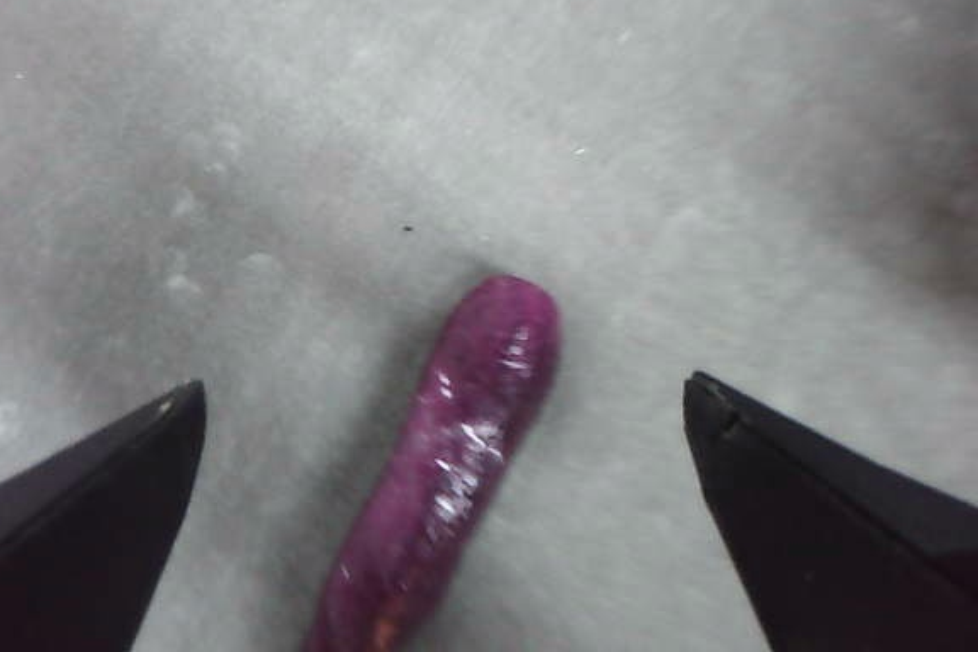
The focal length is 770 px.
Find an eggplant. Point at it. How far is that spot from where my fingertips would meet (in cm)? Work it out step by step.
Where the fingertips would meet: at (447, 401), depth ~ 13.3 cm
Eggplant: at (452, 483), depth ~ 23.7 cm
Forward = object depth - fingertip depth = 23.7 - 13.3 = 10.4 cm
Right of the fingertips ~ 0.2 cm
Down from the fingertips ~ 4.6 cm
Distance = sqrt(forward**2 + right**2 + down**2) = sqrt(10.4**2 + 0.2**2 + 4.6**2) = 11.4 cm
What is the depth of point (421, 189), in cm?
29.8
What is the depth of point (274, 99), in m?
0.319
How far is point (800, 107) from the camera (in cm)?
28.4
